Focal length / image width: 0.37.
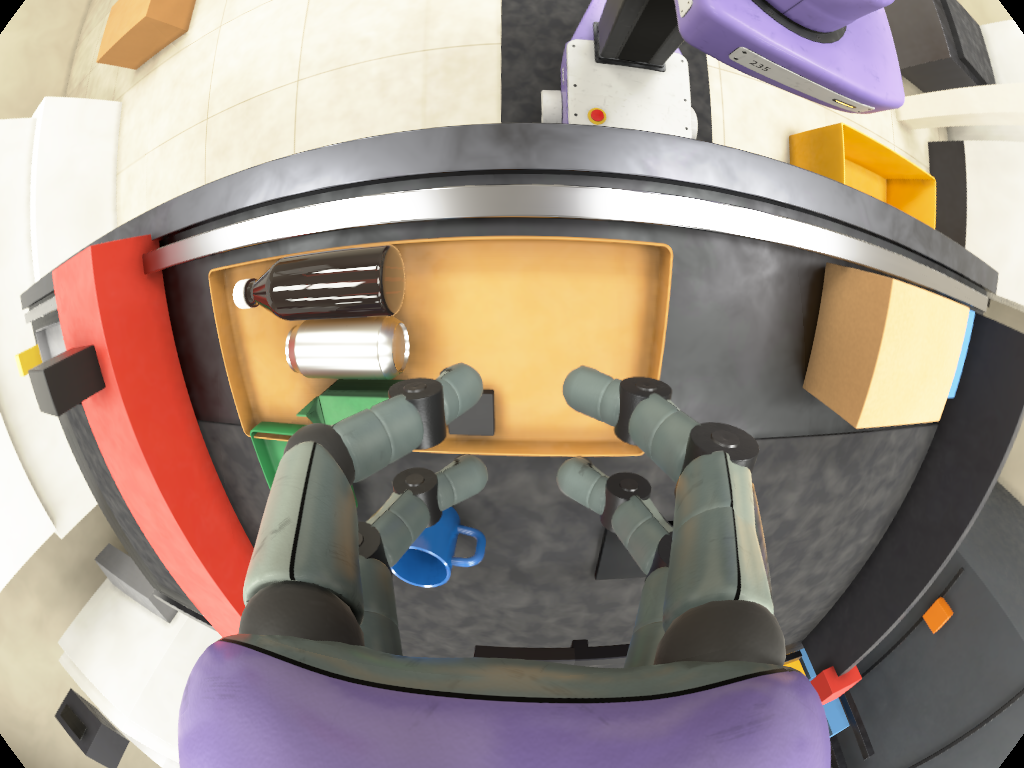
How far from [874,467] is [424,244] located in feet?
2.493

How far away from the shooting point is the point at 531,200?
0.278 meters

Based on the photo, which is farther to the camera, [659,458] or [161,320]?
[161,320]

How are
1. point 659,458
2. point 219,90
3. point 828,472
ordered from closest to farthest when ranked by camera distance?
point 659,458
point 828,472
point 219,90

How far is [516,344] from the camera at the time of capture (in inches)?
14.61

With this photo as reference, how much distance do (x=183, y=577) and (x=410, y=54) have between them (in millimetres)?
1542

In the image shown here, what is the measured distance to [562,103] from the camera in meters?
0.822

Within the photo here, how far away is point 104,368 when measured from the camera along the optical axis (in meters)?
0.269

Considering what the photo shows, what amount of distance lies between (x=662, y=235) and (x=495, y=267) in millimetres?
166

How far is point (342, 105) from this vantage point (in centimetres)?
94.1

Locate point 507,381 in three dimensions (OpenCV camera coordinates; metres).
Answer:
(-0.005, -0.003, 0.387)

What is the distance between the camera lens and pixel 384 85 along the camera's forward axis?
3.005 feet

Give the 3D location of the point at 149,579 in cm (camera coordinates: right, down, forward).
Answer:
(-132.9, 71.7, 76.6)

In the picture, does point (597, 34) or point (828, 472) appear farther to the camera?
point (597, 34)

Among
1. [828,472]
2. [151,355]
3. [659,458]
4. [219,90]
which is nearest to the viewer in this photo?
[659,458]

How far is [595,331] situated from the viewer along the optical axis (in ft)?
1.187

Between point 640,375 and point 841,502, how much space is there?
0.483 meters

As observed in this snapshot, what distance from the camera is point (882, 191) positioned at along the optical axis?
0.872 metres

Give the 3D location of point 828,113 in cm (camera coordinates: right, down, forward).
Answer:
(123.9, -105.9, 80.1)

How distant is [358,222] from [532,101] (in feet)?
3.270

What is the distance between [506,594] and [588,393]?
529 mm

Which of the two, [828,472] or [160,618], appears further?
[160,618]

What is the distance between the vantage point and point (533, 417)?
40.2 centimetres
